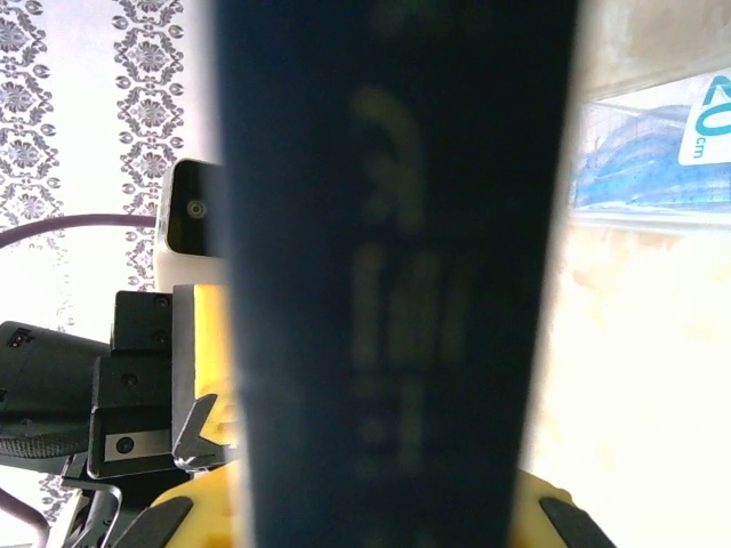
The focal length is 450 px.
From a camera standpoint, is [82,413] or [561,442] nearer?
[82,413]

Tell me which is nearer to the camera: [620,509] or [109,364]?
[109,364]

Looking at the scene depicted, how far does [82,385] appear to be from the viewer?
0.209 meters

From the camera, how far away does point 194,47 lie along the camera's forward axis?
502 millimetres

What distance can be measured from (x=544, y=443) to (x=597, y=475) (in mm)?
54

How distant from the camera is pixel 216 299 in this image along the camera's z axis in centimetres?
13.3

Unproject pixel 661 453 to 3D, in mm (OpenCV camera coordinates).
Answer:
(164, 97, 246)

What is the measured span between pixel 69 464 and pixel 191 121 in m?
0.414

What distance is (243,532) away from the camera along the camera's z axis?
5.6 cm

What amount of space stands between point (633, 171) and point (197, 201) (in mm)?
250

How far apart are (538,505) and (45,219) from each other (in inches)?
24.42

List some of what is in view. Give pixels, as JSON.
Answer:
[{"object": "clear ruler", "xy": [650, 150]}]

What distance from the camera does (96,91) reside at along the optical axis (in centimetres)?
49.4

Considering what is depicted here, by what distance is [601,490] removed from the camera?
0.287m

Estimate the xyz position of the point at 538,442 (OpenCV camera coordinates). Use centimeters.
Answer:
(13.5, 12.8, 35.0)

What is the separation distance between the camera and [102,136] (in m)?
0.510

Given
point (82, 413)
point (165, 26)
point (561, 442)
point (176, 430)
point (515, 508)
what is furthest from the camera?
point (165, 26)

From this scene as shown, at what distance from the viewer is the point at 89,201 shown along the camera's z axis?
0.528m
